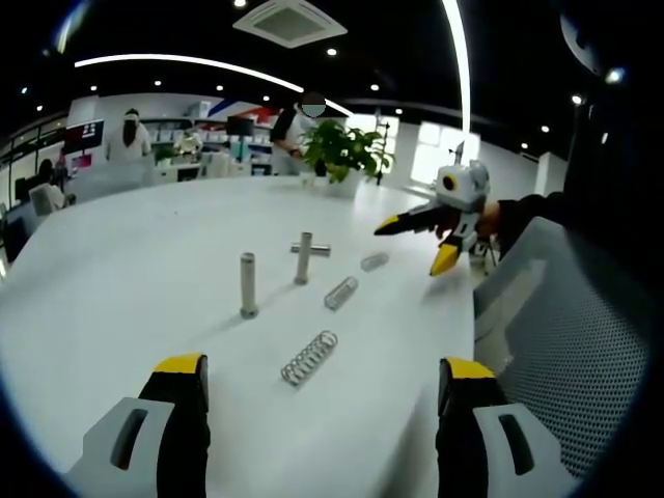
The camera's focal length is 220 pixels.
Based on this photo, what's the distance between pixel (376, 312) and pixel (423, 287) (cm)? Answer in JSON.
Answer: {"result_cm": 10.6}
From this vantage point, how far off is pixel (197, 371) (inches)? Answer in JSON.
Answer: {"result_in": 2.8}
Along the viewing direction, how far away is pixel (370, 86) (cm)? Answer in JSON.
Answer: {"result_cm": 334.5}
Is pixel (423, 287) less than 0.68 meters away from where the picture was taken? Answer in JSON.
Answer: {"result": true}
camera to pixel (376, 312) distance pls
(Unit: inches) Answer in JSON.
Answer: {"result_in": 8.7}
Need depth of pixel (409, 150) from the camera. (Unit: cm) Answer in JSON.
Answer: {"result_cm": 419.5}
